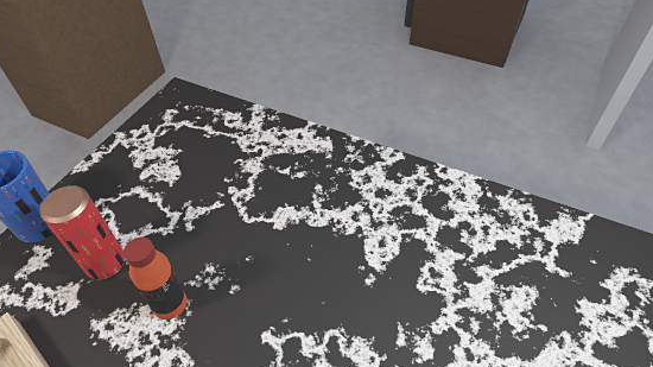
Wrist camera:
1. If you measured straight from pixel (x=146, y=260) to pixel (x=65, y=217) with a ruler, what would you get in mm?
about 109 mm
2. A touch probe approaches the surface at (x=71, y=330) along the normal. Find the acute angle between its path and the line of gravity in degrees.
about 0 degrees
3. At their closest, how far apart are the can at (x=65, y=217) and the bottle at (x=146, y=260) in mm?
about 65 mm
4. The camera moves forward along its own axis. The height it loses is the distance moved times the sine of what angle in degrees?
about 50 degrees
